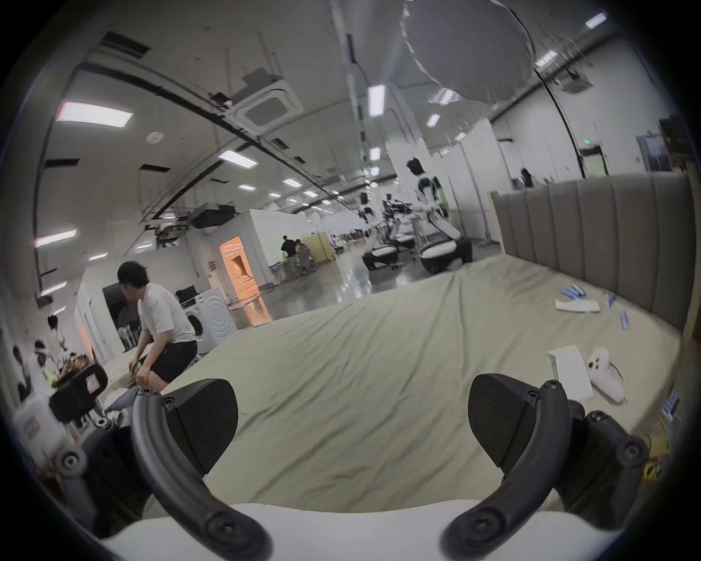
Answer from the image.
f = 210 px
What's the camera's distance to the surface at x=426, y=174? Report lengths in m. ~2.34 metres
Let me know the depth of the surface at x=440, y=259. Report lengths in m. ~2.46 metres
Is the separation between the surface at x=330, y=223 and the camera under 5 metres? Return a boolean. false
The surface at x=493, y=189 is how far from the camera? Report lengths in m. ~2.32 metres
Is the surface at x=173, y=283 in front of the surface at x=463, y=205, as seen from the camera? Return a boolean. false
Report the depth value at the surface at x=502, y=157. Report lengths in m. ~1.78 metres
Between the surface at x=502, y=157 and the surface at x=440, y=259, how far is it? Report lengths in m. ~1.58 metres
